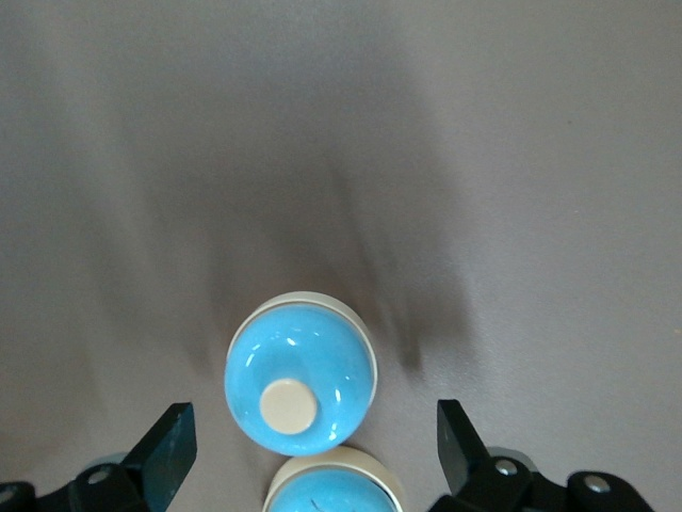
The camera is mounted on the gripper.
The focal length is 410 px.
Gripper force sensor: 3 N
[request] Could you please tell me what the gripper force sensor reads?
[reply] 3 N
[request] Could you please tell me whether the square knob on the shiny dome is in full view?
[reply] The knob is in full view, but it is round rather than square.
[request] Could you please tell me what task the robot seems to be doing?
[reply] Reaching for a round, knobbed object
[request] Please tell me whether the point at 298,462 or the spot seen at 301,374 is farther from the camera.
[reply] point at 298,462
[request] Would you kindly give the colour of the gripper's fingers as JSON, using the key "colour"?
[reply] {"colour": "black"}
